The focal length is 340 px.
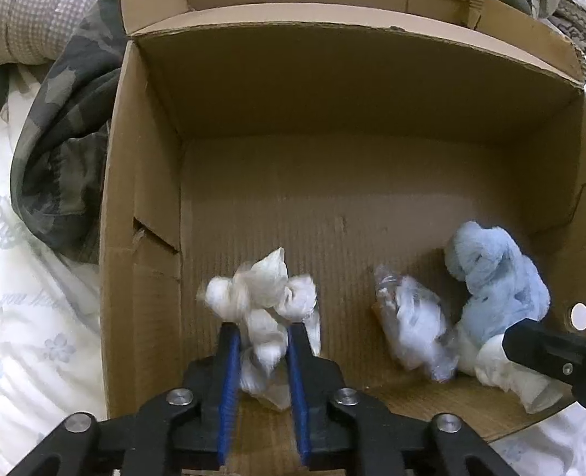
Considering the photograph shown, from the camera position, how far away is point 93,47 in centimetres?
20.6

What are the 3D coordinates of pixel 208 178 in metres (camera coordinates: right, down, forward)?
(-0.056, -0.039, 0.215)

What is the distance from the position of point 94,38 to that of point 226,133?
153 mm

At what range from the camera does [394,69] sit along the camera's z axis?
0.158 meters

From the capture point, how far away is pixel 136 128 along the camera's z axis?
13.0cm

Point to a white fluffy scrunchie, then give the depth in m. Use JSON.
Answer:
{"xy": [264, 304], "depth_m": 0.107}

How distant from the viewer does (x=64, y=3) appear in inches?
9.01

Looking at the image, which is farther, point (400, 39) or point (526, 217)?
point (526, 217)

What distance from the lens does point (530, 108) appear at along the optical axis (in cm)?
18.2

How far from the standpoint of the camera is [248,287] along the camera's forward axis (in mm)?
108

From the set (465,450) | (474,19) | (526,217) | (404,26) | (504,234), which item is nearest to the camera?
(465,450)

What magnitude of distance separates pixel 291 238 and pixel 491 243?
120mm

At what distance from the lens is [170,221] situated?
0.185 meters

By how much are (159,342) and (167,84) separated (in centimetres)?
13.3

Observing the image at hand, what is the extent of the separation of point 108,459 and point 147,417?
1.5 cm

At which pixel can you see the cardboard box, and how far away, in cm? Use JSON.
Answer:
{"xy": [141, 178], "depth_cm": 13.7}

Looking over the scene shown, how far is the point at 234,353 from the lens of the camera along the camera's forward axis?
0.098 meters

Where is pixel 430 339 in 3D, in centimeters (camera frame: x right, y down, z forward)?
(8.0, 5.7, 17.6)

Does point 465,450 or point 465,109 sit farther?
point 465,109
